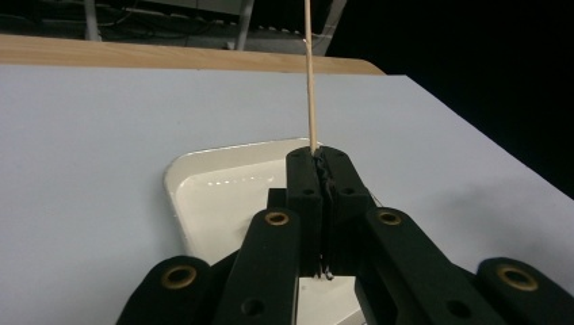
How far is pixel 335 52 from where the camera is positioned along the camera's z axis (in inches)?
49.94

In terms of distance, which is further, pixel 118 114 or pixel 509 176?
pixel 509 176

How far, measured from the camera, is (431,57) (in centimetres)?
85.2

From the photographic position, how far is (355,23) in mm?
1113

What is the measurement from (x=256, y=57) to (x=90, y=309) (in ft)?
1.28

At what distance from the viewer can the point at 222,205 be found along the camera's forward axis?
8.25 inches

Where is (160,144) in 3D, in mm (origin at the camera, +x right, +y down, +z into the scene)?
(-102, -15, 236)

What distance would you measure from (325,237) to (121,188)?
0.548 feet

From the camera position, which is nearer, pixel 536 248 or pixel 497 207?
pixel 536 248

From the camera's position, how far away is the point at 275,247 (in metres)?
0.06

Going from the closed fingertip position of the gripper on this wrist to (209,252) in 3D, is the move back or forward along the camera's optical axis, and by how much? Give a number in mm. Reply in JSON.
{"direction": "forward", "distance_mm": 67}

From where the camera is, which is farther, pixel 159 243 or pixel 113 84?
pixel 113 84

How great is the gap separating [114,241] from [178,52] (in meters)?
0.30

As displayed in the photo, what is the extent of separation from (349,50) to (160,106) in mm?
1048

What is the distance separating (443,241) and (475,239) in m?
0.04

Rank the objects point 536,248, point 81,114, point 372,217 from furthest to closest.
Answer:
point 536,248, point 81,114, point 372,217

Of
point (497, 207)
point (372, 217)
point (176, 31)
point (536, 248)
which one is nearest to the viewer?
point (372, 217)

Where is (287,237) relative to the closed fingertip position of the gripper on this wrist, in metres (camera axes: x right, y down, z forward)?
(-0.009, 0.009, -0.048)

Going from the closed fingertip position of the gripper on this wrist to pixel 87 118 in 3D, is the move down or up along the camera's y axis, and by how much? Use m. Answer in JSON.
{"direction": "up", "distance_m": 0.043}

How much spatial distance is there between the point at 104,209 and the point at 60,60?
0.721 feet

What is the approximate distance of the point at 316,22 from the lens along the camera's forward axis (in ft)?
7.30

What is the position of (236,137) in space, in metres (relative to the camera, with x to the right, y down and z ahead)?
(-0.047, -0.023, 0.270)

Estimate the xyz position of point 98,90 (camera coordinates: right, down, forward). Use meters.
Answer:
(-0.168, -0.065, 0.260)

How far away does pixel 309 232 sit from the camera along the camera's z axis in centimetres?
7.8

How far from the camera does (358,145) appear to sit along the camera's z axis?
324mm

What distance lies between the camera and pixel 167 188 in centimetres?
18.4

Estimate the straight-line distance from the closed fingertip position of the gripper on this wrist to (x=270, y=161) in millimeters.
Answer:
146
